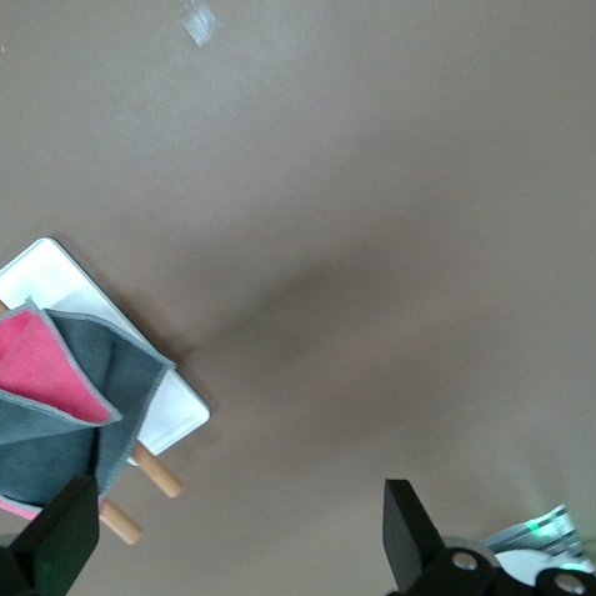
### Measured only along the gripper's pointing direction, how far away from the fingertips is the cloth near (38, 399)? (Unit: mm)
170

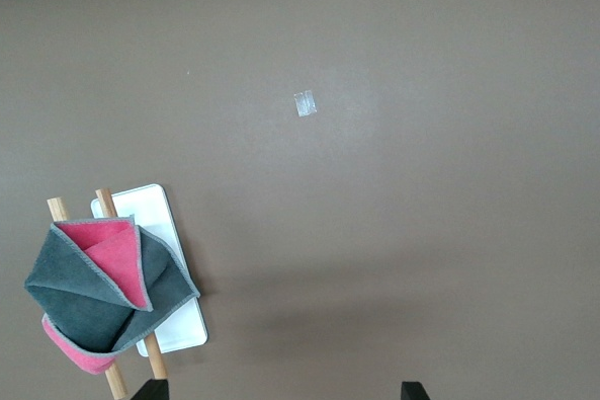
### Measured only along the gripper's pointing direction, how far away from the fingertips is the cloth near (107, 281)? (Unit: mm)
241

